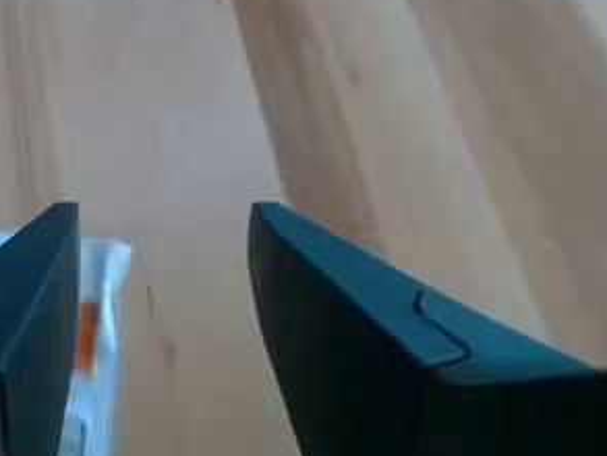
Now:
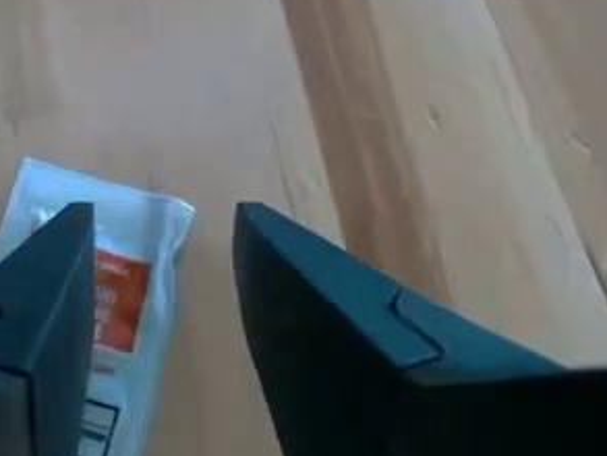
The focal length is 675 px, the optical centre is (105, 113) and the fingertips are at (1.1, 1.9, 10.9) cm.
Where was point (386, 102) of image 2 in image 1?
[363, 210]
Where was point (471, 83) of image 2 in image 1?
[441, 187]
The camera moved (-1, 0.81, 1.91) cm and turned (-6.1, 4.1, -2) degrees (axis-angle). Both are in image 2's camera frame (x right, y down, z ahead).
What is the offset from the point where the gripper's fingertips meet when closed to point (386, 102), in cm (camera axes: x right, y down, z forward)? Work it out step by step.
Same point in image 1: (363, 210)
Lens distortion: small
Without the rotation = (363, 210) rotated by (6.1, -4.1, 2) degrees = (305, 144)
Disparity in x = 305 - 386 = -81 px
Pixels from centre = 305 - 105 = 200 px
Depth = (focal length * move right - pixels from centre * move ahead) / disparity = (675 * (-1) - 200 * 1.91) / (-81) = (-675 - 382) / (-81) = -1057 / (-81) = 13.0 cm
Right of the camera = (x - centre x) * depth / focal length = (386 - 105) * 13.0 / 675 = 5.4 cm
Down from the camera = (y - centre y) * depth / focal length = (102 - 113) * 13.0 / 675 = -0.2 cm
Offset = (right, down, depth) - fingertips = (5.4, -0.2, 13.0) - (1.1, 1.9, 10.9) = (4.3, -2.1, 2.1) cm
Between the fingers? no
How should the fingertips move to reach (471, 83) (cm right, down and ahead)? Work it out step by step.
Same point in image 1: (441, 187)
Lens distortion: small
Without the rotation = (441, 187) rotated by (6.1, -4.1, 2) degrees = (379, 124)
Disparity in x = 379 - 471 = -92 px
Pixels from centre = 379 - 105 = 274 px
Depth = (focal length * move right - pixels from centre * move ahead) / disparity = (675 * (-1) - 274 * 1.91) / (-92) = (-675 - 523.34) / (-92) = -1198.34 / (-92) = 13.0 cm
Right of the camera = (x - centre x) * depth / focal length = (471 - 105) * 13.0 / 675 = 7.0 cm
Down from the camera = (y - centre y) * depth / focal length = (83 - 113) * 13.0 / 675 = -0.6 cm
Offset = (right, down, depth) - fingertips = (7.0, -0.6, 13.0) - (1.1, 1.9, 10.9) = (5.9, -2.5, 2.1) cm
Between the fingers? no
